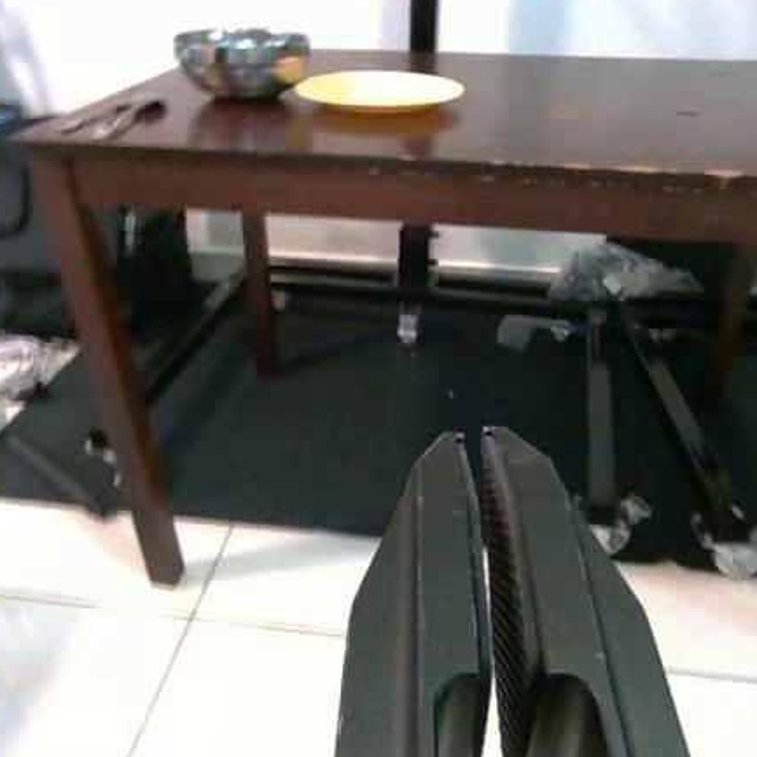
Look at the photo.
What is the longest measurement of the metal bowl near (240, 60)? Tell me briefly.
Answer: around 5.7 inches
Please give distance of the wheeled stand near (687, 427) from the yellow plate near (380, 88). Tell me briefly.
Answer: Roughly 29.4 inches.
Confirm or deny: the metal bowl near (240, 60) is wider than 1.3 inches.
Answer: yes
